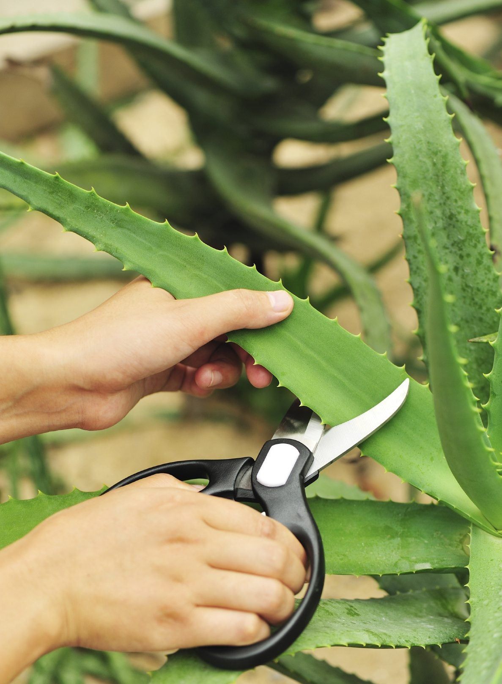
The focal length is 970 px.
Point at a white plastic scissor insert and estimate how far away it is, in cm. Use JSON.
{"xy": [278, 465], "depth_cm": 47.9}
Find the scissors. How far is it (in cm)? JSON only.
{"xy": [282, 500], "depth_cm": 46.7}
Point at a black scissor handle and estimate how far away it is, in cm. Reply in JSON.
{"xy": [310, 540], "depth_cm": 44.7}
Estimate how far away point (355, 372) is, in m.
0.49
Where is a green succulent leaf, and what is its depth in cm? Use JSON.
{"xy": [260, 214], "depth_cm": 70.8}
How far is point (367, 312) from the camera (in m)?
0.62
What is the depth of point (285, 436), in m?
0.50
